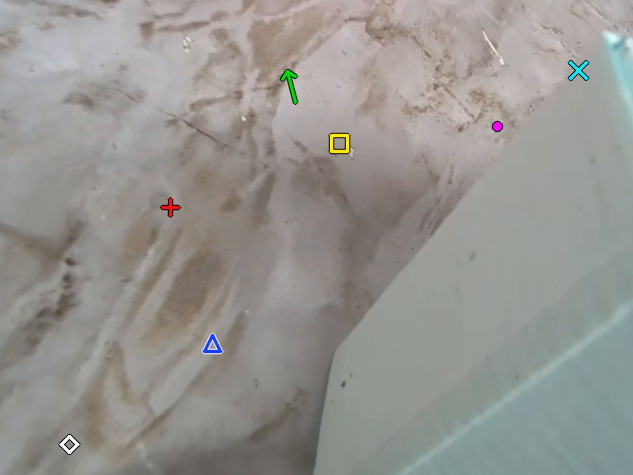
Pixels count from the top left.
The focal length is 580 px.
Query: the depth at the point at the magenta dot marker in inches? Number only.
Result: 9.2
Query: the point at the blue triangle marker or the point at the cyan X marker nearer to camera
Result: point at the cyan X marker
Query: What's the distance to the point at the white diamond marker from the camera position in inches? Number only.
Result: 4.9
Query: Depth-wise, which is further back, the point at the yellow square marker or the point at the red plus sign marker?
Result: point at the yellow square marker
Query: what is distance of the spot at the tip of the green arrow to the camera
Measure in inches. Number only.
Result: 7.8
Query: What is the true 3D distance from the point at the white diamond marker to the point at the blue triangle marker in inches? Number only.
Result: 1.4
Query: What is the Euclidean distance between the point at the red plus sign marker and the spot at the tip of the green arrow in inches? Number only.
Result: 2.6
